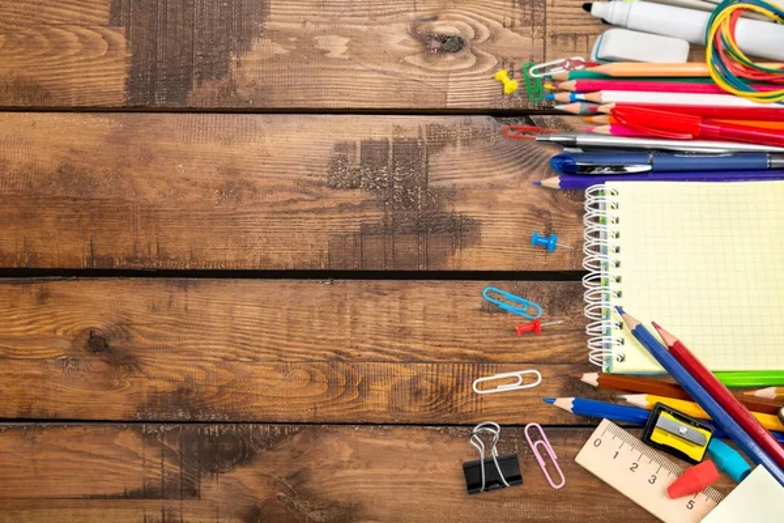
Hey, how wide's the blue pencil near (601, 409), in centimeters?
I'd say 0.6 cm.
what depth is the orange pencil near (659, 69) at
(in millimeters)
I'd say 519 mm.
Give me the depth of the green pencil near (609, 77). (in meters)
0.524 m, roughly.
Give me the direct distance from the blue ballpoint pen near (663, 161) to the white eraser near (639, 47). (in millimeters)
Close to 52 mm.
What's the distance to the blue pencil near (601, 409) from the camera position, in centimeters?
Looks like 51.3 cm.
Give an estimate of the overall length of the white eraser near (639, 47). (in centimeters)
close to 4.2 cm
